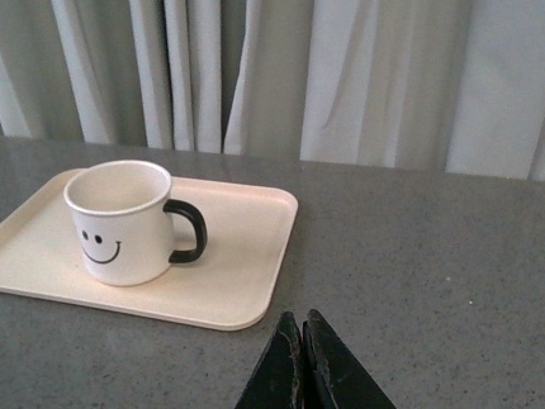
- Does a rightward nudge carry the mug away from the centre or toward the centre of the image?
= toward the centre
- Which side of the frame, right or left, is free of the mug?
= right
